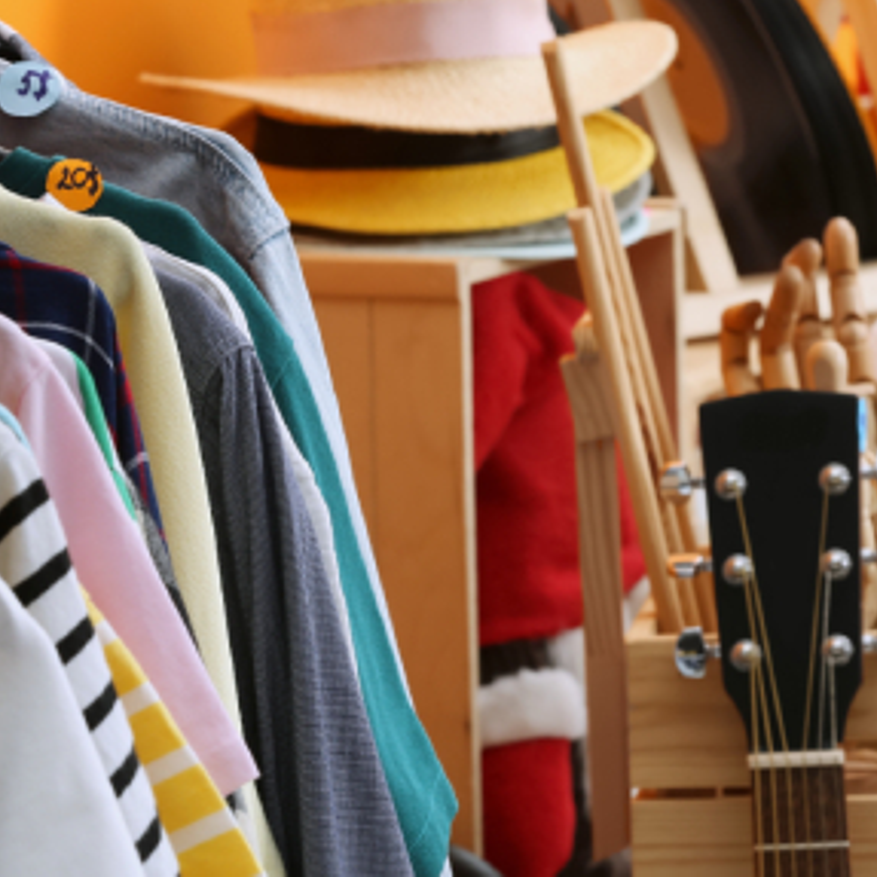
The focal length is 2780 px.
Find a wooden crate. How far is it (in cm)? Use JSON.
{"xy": [432, 441], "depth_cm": 173.9}
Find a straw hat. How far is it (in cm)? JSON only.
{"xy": [414, 13], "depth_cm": 179.6}
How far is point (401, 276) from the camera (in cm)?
172.7
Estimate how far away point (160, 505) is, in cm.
121.0
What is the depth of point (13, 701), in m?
1.037
